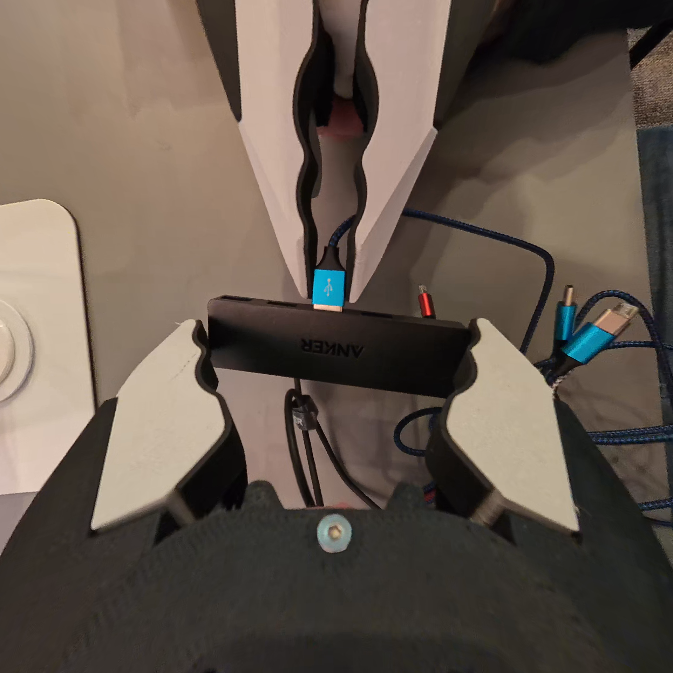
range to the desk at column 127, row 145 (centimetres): 22.1
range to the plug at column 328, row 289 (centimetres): 11.2
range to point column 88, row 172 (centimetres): 22.4
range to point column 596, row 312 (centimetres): 19.4
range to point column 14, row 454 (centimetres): 22.2
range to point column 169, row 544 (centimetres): 4.7
